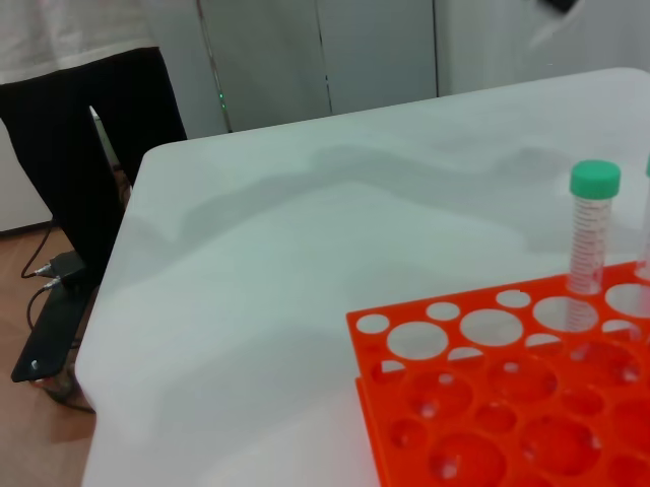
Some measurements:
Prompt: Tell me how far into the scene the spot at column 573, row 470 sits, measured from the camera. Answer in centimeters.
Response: From the lens, the spot at column 573, row 470 is about 24.2 centimeters away.

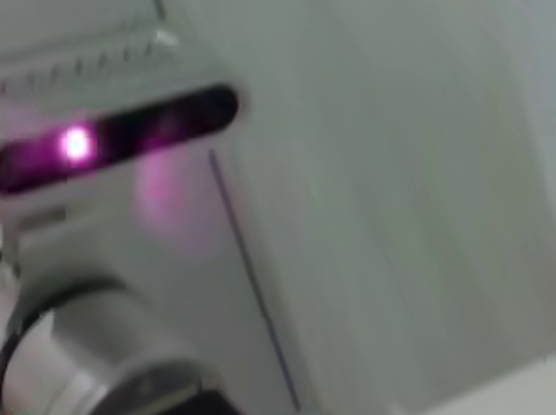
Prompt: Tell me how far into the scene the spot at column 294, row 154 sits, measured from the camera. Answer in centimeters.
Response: From the lens, the spot at column 294, row 154 is about 146.2 centimeters away.

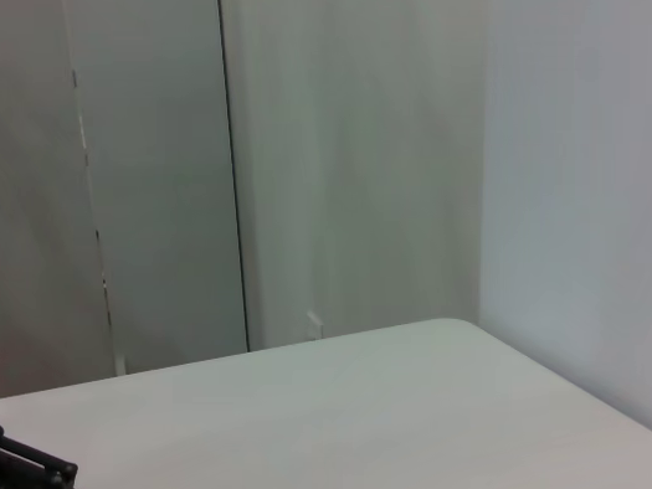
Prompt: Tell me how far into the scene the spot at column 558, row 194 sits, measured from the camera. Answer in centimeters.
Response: From the lens, the spot at column 558, row 194 is about 62.4 centimeters away.

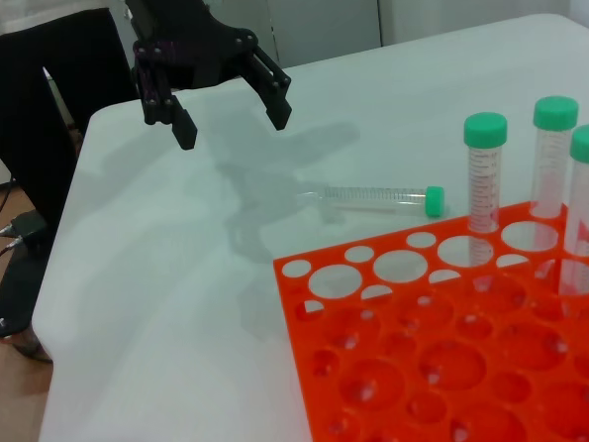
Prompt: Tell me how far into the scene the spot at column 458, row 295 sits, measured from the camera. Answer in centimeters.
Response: From the lens, the spot at column 458, row 295 is about 30.7 centimeters away.

